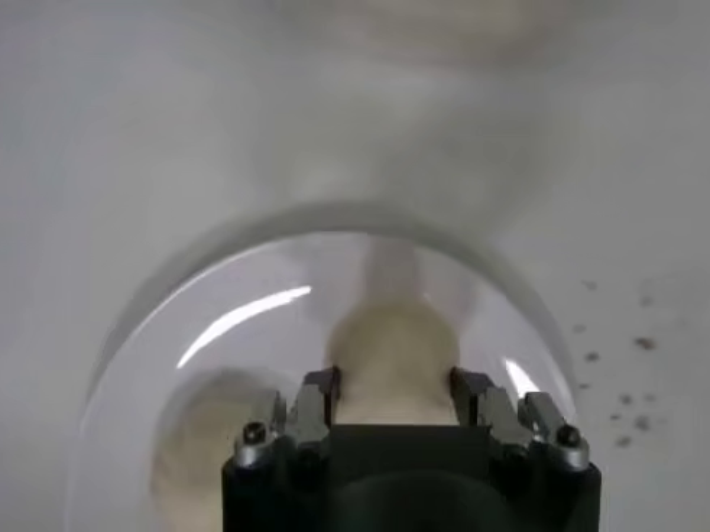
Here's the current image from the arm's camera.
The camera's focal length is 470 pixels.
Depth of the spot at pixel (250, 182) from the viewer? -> about 33.4 cm
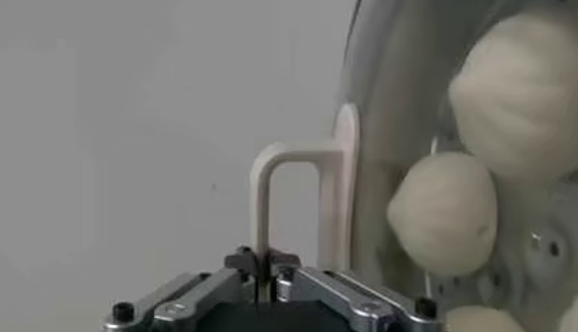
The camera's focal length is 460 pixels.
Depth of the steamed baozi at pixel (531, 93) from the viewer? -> about 20.6 cm
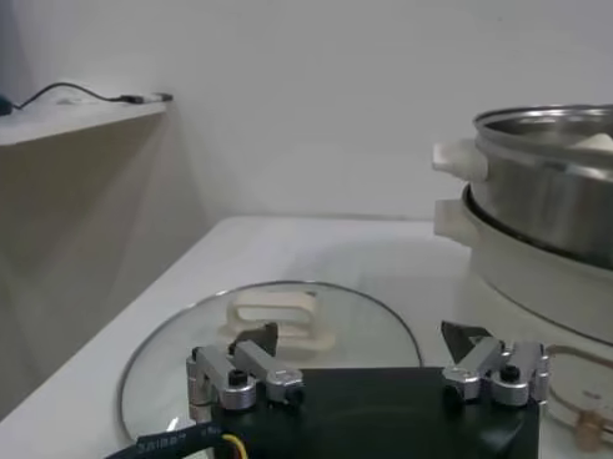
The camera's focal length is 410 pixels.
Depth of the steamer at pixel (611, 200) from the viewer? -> about 23.1 cm
